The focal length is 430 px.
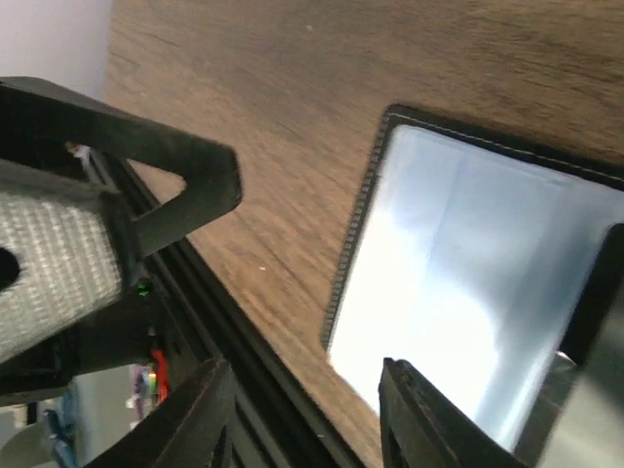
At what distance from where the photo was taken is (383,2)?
0.16 m

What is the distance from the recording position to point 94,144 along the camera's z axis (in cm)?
10.6

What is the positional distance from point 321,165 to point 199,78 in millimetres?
141

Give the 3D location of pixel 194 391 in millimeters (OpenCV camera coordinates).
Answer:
(-20, 27, 75)

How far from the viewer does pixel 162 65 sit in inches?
12.94

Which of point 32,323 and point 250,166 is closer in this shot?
point 32,323

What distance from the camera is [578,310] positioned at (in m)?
0.10

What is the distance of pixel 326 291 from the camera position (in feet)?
0.62

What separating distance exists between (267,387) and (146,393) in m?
0.17

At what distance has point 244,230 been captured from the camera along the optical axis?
24.2cm

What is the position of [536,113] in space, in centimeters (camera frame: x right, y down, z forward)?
(6.1, -3.3, 11.8)

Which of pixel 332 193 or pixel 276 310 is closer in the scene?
pixel 332 193

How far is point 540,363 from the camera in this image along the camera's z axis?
0.11m

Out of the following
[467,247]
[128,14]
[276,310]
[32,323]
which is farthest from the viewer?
[128,14]

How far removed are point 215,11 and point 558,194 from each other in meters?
0.23

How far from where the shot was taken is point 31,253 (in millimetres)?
61

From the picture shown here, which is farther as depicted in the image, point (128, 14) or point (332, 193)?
point (128, 14)

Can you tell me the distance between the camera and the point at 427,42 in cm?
14.3

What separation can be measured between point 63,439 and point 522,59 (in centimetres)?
78.3

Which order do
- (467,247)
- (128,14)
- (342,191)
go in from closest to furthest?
(467,247) → (342,191) → (128,14)

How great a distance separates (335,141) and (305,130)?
0.072 feet

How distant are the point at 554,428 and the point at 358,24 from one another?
0.490 ft

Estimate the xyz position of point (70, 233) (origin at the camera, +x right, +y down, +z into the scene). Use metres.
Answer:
(-0.035, 0.000, 0.061)
